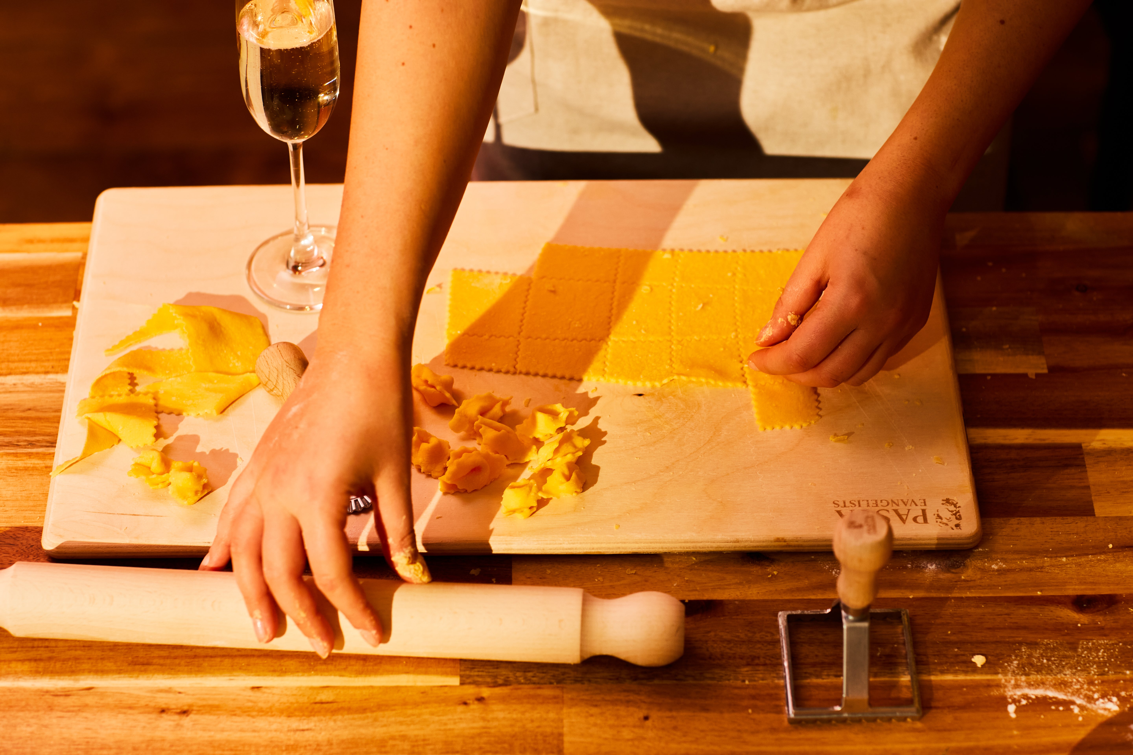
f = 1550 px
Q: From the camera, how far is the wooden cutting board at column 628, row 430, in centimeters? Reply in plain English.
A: From the lens, the wooden cutting board at column 628, row 430 is about 99.6 centimeters away.
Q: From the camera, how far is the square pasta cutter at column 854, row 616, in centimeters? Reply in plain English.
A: From the lens, the square pasta cutter at column 854, row 616 is about 85.3 centimeters away.
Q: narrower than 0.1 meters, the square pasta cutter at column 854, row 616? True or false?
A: true
